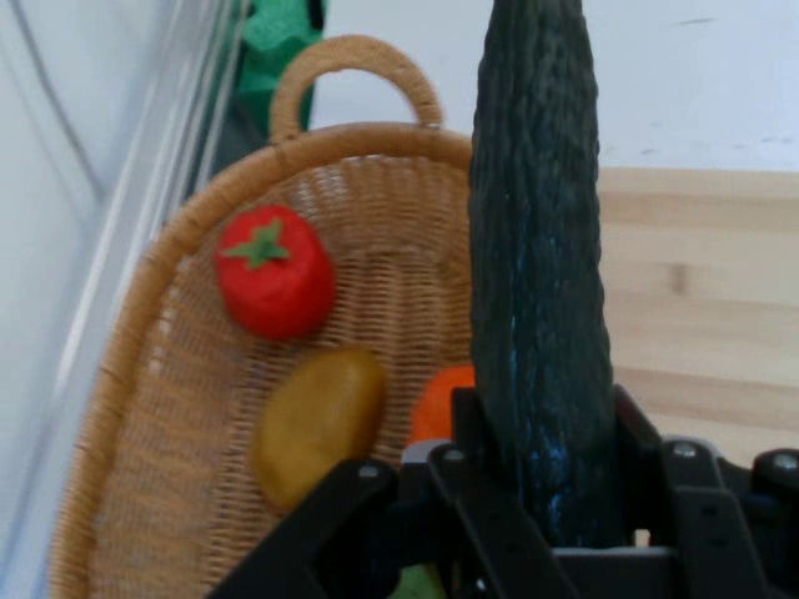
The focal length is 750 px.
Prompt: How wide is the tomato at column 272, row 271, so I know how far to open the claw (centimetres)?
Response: About 6.2 centimetres.

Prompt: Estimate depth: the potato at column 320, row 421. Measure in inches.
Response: About 14.8 inches.

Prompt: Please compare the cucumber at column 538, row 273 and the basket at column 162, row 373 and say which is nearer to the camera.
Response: The cucumber.

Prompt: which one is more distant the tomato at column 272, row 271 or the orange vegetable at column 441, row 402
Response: The tomato.

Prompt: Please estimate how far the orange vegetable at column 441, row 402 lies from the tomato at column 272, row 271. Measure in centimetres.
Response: About 12.9 centimetres.

